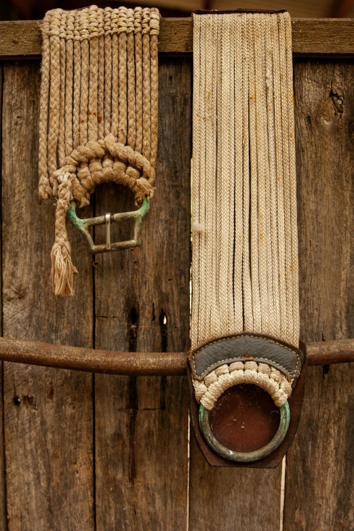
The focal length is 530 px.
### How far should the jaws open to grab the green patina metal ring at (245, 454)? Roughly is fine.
approx. 98 mm

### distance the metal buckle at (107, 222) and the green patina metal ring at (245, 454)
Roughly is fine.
approx. 333 mm

